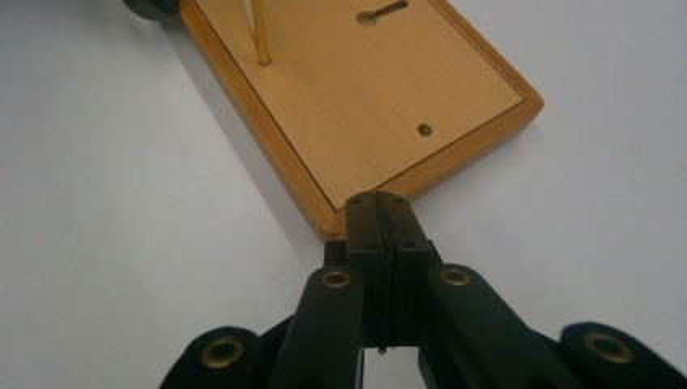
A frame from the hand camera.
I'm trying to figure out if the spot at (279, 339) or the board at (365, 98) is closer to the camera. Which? spot at (279, 339)
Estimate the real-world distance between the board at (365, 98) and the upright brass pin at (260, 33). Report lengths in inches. 2.3
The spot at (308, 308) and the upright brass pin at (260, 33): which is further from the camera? upright brass pin at (260, 33)
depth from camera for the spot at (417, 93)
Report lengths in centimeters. 16.8
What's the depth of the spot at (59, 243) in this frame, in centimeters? 14.4
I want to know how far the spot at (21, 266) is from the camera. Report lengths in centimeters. 13.9
